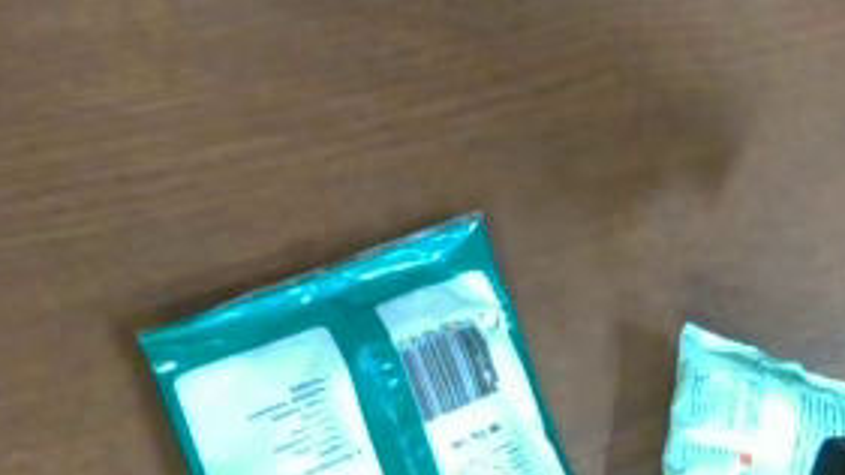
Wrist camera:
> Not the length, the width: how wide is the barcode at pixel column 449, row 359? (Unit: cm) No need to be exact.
3cm
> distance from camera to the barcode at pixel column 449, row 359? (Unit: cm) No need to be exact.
37cm
